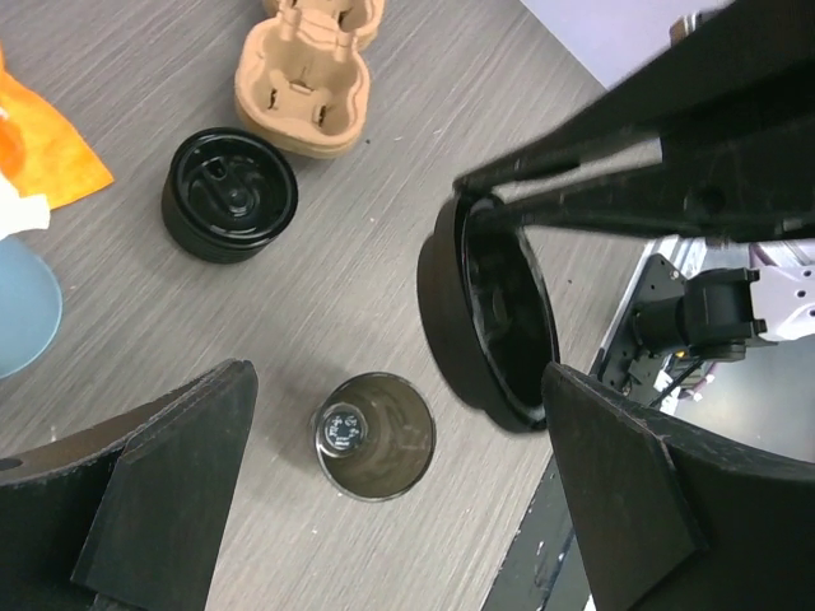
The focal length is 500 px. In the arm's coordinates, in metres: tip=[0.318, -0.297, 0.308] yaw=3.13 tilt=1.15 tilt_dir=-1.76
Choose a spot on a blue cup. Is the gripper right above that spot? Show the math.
Blue cup: pixel (29, 287)
Going straight down, the gripper lands at: (267, 408)
Error right in the picture ≈ -0.156 m
Error up in the picture ≈ 0.067 m
Picture right, in the arm's axes = (cos(yaw), sin(yaw)) = (cos(3.13), sin(3.13)) = (-1.000, 0.012)
Picture up, in the arm's axes = (-sin(yaw), cos(yaw)) = (-0.012, -1.000)
Move = error right · picture right + error up · picture up = -0.156 · (-1.000, 0.012) + 0.067 · (-0.012, -1.000) = (0.155, -0.069) m
Target = tip + move = (0.318, -0.297) + (0.155, -0.069) = (0.473, -0.366) m
Distance to move = √(0.155² + (-0.069)²) = 0.170 m
Lined up (within 0.02 m)? 0.170 ≥ 0.02, so no
